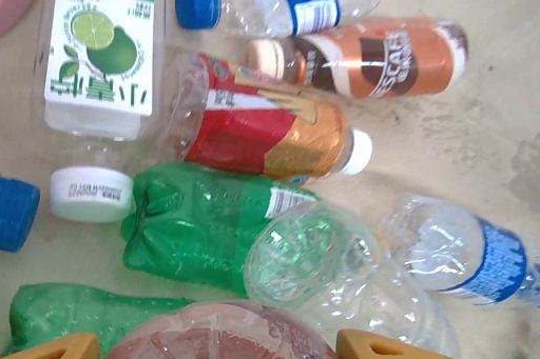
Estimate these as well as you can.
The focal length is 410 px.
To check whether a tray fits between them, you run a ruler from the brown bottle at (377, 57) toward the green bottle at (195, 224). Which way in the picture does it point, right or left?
left
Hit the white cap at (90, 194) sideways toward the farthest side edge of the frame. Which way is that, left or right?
right
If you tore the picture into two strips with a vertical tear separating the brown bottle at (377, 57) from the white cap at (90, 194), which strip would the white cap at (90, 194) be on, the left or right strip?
left
